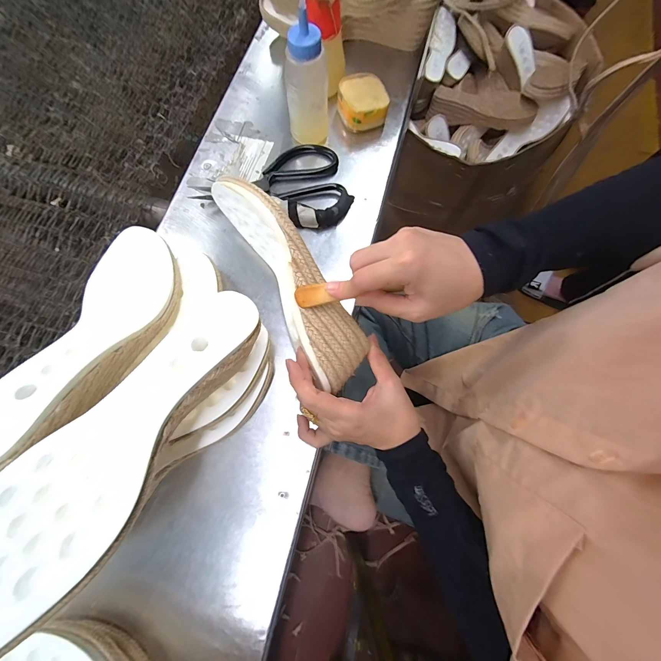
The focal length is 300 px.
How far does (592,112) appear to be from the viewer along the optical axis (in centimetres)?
60.2

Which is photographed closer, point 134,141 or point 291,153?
point 291,153

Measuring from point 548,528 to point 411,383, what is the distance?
32.5 cm

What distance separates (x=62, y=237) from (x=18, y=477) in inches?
13.42

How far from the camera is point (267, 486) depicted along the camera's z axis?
289 millimetres

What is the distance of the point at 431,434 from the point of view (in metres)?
0.457

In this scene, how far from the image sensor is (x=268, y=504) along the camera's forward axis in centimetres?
28.5

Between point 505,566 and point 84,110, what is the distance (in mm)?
746

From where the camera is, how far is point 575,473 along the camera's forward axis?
0.610 feet

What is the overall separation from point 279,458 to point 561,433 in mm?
238

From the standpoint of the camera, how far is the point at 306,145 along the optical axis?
388 mm

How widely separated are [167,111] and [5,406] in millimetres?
465

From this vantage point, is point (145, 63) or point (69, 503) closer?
point (69, 503)

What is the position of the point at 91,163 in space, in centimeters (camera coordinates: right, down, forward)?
(-34.0, -23.7, 42.0)

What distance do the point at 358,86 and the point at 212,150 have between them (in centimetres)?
21.0

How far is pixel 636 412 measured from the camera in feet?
0.581

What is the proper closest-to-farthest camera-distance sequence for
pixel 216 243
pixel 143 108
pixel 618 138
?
1. pixel 216 243
2. pixel 143 108
3. pixel 618 138

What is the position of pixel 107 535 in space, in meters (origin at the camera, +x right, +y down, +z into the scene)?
(-0.131, 0.120, 0.173)

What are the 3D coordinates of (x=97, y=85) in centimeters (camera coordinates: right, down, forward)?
(-37.2, -39.1, 47.1)

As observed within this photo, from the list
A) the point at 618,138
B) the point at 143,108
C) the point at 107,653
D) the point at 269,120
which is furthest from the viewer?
the point at 618,138

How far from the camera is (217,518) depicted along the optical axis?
0.921ft

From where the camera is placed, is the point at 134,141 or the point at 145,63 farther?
the point at 145,63

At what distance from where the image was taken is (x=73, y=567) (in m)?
0.161
